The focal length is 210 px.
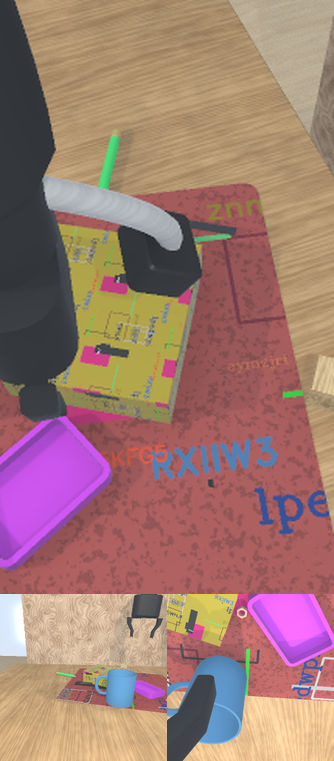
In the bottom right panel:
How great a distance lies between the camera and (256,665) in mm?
326

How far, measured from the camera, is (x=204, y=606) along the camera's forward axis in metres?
0.22

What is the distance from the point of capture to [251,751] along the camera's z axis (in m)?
0.48

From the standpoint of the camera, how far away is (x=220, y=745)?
468 mm

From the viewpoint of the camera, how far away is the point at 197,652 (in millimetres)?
318

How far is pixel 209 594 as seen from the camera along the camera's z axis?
21.2 cm

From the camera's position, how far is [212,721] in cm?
32.5

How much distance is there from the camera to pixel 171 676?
1.152ft

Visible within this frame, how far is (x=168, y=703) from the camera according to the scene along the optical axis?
1.288ft
